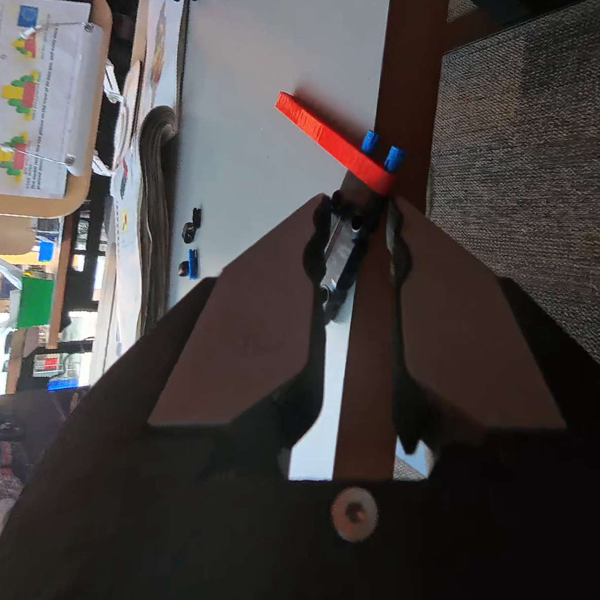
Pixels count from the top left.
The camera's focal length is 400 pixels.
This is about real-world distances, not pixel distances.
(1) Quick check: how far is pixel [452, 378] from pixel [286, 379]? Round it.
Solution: My estimate is 3 cm.
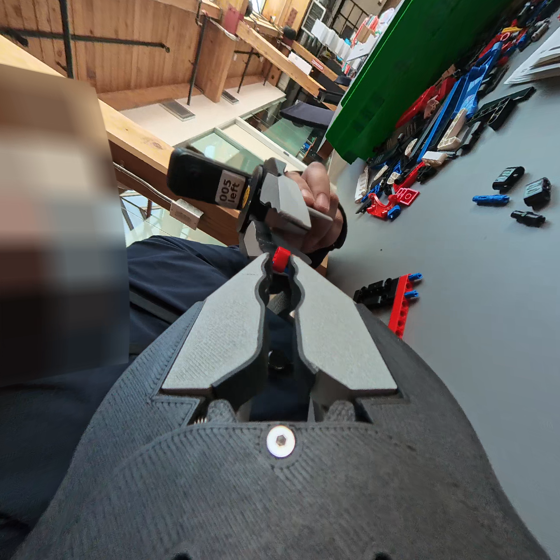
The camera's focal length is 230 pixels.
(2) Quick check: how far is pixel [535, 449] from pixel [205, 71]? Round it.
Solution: My estimate is 622 cm.
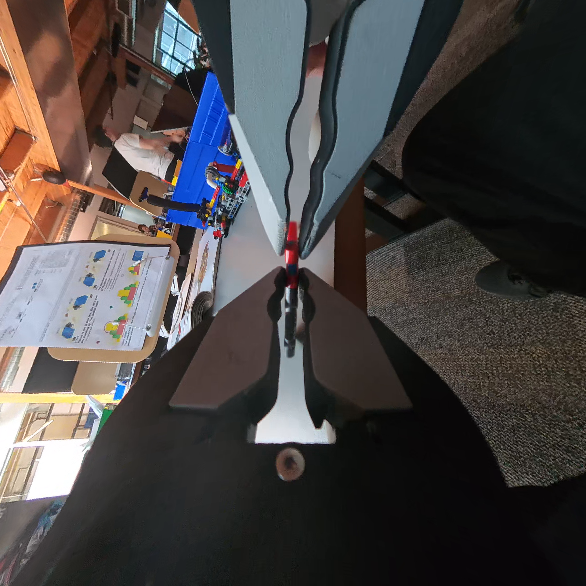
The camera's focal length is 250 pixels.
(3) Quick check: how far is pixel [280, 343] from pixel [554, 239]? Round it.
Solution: My estimate is 37 cm.
